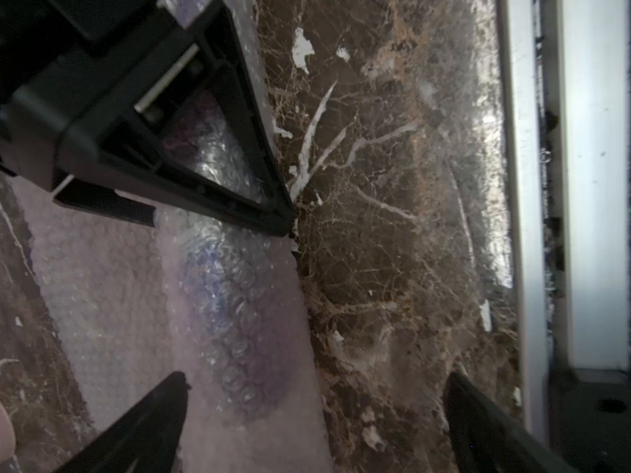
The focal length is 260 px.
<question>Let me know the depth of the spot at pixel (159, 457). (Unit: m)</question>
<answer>From the viewpoint of this photo, the spot at pixel (159, 457) is 0.079 meters away.</answer>
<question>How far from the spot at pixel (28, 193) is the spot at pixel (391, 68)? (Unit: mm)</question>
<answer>Between the spot at pixel (391, 68) and the spot at pixel (28, 193), the distance is 297 millimeters.</answer>
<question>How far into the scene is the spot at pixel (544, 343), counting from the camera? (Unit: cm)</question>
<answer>The spot at pixel (544, 343) has a depth from the camera of 12.8 centimeters.</answer>
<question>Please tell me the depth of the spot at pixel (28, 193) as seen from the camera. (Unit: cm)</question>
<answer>Along the camera's viewing axis, the spot at pixel (28, 193) is 22.2 centimeters out.</answer>
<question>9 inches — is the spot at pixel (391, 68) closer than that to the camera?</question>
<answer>yes</answer>
